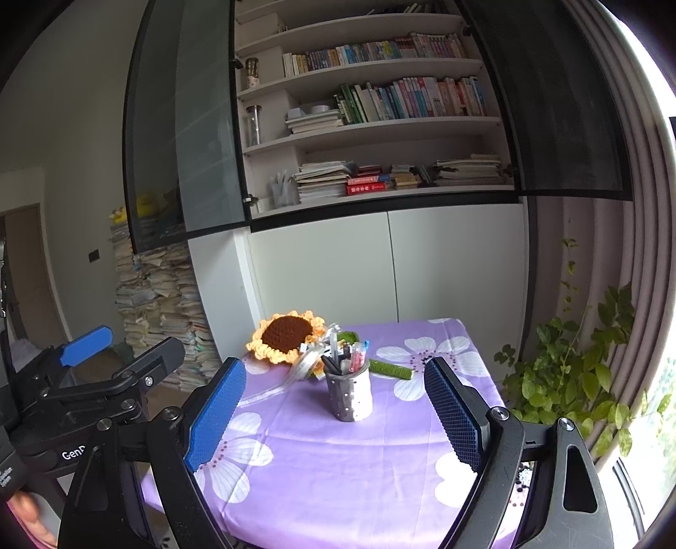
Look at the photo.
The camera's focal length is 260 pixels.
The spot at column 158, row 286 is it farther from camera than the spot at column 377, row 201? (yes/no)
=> Yes.
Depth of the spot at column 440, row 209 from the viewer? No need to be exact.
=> Approximately 79 centimetres.
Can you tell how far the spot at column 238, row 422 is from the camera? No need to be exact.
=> Approximately 41 centimetres.
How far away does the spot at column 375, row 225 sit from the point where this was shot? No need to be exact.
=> Approximately 85 centimetres.
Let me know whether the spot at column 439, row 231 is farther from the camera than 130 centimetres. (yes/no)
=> No.
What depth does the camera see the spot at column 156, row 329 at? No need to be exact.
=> Approximately 124 centimetres.
